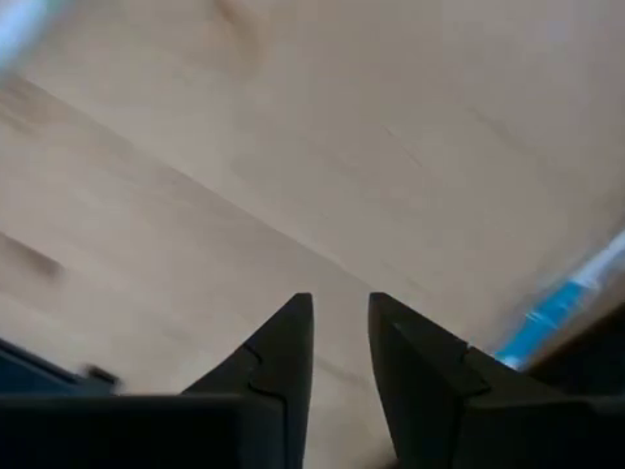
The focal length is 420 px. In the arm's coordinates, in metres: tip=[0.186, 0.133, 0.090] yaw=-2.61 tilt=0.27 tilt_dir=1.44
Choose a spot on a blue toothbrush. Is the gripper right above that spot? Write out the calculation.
Blue toothbrush: pixel (556, 308)
Spot straight below the gripper: (359, 165)
Offset right in the image ~ 0.105 m
Offset up in the image ~ -0.070 m
Image right, in the arm's axes = (cos(yaw), sin(yaw)) = (cos(-2.61), sin(-2.61)) = (-0.862, -0.507)
Image up, in the arm's axes = (-sin(yaw), cos(yaw)) = (0.507, -0.862)
Move = offset right * image right + offset up * image up = 0.105 * (-0.862, -0.507) + (-0.070) * (0.507, -0.862) = (-0.126, 0.007) m
Target = tip + move = (0.186, 0.133) + (-0.126, 0.007) = (0.060, 0.140) m
Distance to move = sqrt((-0.126)**2 + 0.007**2) = 0.126 m
Lined up (within 0.02 m)? 0.126 >= 0.02, so no
